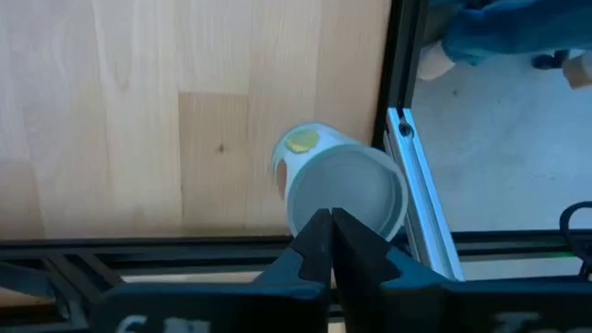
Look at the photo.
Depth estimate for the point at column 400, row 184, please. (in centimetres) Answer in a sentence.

In camera coordinates, the point at column 400, row 184 has a depth of 16.4 cm.

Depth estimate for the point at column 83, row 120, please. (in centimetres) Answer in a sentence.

In camera coordinates, the point at column 83, row 120 has a depth of 20.0 cm.

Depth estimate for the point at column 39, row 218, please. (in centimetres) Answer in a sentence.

In camera coordinates, the point at column 39, row 218 has a depth of 21.3 cm.

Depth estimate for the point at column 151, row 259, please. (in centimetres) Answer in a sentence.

In camera coordinates, the point at column 151, row 259 has a depth of 22.4 cm.

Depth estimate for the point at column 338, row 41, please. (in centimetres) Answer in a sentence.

In camera coordinates, the point at column 338, row 41 has a depth of 21.8 cm.

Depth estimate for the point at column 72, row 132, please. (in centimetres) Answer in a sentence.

In camera coordinates, the point at column 72, row 132 has a depth of 20.1 cm.

